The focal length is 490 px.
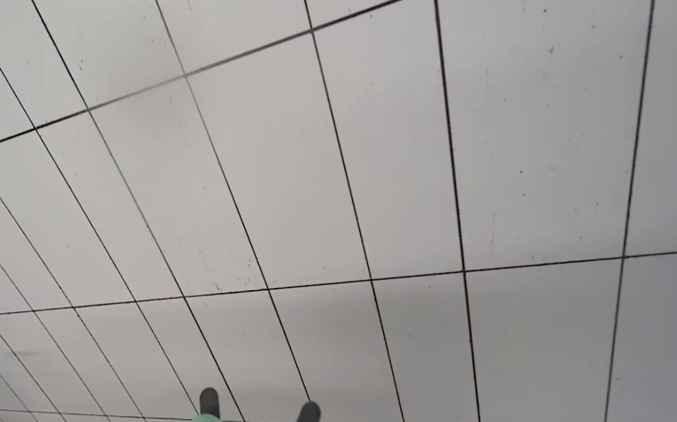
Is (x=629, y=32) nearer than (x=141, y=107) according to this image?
Yes

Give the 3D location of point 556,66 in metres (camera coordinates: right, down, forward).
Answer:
(0.096, -0.059, 0.275)

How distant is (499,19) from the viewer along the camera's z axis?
0.875 ft

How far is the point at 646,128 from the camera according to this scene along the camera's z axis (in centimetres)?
28.6

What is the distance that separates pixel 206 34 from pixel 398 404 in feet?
1.02

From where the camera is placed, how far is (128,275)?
1.280 feet

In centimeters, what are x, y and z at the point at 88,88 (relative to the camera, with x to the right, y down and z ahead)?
(-16.4, -7.6, 30.3)

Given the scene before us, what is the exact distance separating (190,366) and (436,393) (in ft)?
0.72

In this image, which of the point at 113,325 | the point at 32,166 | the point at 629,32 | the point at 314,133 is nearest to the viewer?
the point at 629,32

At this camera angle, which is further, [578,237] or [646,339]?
[646,339]

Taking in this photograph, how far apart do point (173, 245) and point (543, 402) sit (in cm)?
29.8

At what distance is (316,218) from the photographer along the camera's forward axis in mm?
336

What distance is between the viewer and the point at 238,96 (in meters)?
0.30

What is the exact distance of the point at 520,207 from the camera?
315mm

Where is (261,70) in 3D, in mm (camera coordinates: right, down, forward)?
(-46, -73, 288)

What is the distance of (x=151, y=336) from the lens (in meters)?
0.43

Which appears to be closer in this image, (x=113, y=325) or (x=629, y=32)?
(x=629, y=32)

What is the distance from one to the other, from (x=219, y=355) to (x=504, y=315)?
9.14 inches

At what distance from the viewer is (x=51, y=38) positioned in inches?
11.41

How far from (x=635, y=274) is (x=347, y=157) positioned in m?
0.17

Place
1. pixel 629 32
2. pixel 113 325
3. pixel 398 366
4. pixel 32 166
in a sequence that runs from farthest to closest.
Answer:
1. pixel 113 325
2. pixel 398 366
3. pixel 32 166
4. pixel 629 32

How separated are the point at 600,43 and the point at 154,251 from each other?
0.962ft

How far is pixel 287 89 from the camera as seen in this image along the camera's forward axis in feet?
0.96
